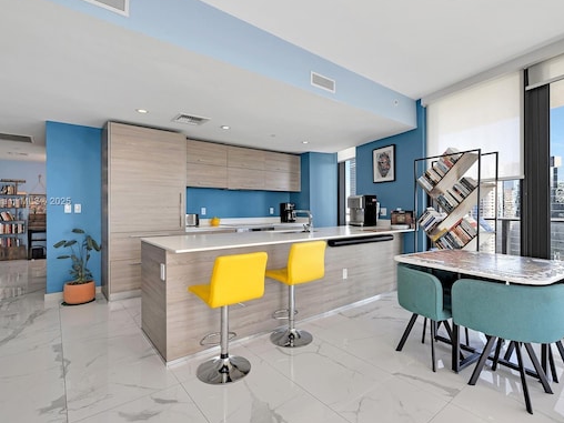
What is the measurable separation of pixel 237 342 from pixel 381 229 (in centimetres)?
258

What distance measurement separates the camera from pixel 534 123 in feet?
9.80

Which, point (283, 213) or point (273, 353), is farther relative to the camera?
point (283, 213)

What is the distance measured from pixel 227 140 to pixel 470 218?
389 cm

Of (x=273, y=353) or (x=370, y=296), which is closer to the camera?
(x=273, y=353)

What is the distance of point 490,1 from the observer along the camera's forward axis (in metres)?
2.20

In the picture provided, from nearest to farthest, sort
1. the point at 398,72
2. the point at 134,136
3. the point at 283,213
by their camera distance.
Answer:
1. the point at 398,72
2. the point at 134,136
3. the point at 283,213

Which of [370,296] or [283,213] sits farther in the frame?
[283,213]

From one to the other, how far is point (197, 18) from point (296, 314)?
2.90 meters

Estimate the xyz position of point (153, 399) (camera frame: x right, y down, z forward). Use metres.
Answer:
(-0.85, 1.24, 1.95)

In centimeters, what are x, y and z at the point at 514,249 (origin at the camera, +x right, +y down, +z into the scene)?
(289, 46, 357)

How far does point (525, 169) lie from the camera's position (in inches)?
121

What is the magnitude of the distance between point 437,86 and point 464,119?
56 cm

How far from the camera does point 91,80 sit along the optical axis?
105 inches

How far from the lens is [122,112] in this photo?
11.7 feet

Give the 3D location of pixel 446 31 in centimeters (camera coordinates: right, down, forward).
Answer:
(151, -165, 256)

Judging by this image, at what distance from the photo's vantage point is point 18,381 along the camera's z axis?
2.15 meters

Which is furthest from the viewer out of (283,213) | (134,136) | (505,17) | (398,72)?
(283,213)

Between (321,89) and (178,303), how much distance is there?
8.22ft

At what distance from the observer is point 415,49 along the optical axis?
112 inches

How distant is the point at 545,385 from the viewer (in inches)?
76.3

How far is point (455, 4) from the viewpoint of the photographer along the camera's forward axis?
7.31ft

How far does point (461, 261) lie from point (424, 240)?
2.08 meters
